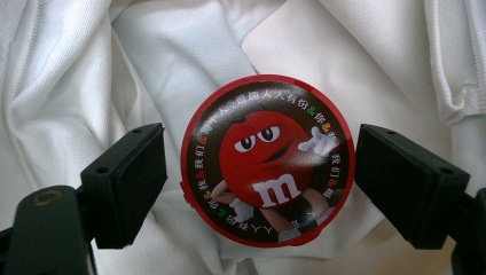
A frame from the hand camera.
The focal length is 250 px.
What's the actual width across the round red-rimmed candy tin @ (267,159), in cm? 5.4
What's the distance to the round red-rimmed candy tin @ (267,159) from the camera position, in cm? 7.7
